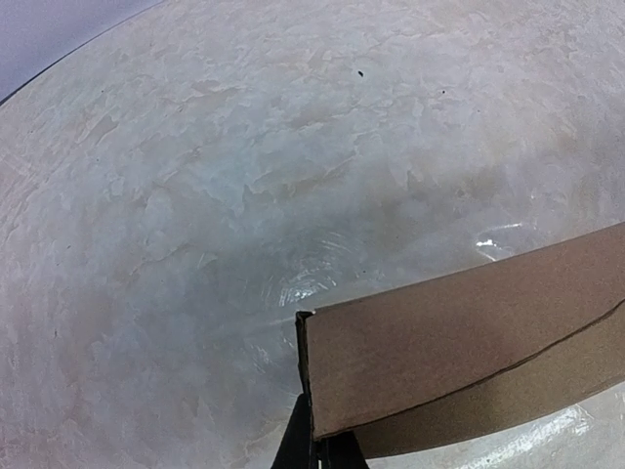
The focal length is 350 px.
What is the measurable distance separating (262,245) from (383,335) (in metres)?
0.133

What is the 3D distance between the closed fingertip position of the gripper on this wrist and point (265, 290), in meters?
0.119

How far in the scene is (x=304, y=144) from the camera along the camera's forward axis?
0.778 ft

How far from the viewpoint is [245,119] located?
0.825 ft

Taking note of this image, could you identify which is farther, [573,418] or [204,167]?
[204,167]

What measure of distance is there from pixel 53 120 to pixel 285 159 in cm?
29.7

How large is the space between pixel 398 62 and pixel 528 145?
0.122 metres

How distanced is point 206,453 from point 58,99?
0.408 meters

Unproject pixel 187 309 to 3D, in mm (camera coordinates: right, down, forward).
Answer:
(-82, 48, 211)

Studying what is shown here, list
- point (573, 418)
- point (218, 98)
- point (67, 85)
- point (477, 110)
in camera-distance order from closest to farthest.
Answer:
point (573, 418)
point (477, 110)
point (218, 98)
point (67, 85)

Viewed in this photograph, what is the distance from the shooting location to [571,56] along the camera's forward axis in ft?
0.773

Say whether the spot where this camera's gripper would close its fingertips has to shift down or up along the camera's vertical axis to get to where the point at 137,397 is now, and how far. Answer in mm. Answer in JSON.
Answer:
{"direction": "down", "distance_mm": 60}

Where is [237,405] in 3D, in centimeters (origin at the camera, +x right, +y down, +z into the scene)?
(-4.6, 10.3, 18.8)

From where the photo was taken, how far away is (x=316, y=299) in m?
0.202

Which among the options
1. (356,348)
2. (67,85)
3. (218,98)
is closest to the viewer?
(356,348)

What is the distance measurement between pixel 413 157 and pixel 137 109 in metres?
0.245

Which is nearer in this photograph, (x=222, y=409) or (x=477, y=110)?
(x=222, y=409)

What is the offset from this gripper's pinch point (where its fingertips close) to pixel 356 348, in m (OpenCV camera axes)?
(0.011, -0.018, 0.000)

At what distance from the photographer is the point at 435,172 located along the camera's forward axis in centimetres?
21.7

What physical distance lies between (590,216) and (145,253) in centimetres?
32.2

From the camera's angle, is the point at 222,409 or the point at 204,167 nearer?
the point at 222,409

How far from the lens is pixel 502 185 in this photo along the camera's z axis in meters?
0.208

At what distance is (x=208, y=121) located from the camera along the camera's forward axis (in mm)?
257

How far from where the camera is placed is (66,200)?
0.846ft

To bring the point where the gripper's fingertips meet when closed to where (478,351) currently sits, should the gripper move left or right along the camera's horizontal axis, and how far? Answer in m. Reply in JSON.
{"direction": "right", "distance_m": 0.043}

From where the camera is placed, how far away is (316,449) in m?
0.070

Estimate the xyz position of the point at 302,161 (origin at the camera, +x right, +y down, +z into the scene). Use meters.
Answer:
(-0.008, -0.050, 0.233)
